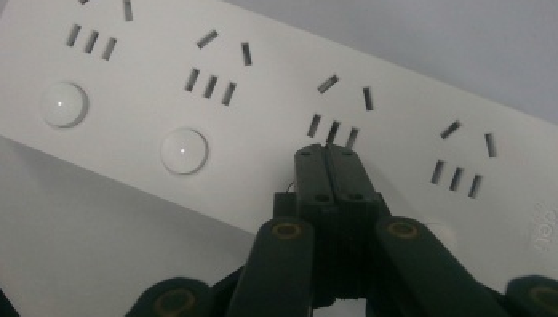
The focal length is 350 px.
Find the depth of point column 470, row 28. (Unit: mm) approximately 144 mm
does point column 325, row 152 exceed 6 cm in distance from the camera yep
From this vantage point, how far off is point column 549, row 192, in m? approximately 0.108 m
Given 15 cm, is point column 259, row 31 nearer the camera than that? yep
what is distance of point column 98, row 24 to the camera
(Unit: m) approximately 0.115 m
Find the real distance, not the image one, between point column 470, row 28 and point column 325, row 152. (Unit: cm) approximately 9.4 cm
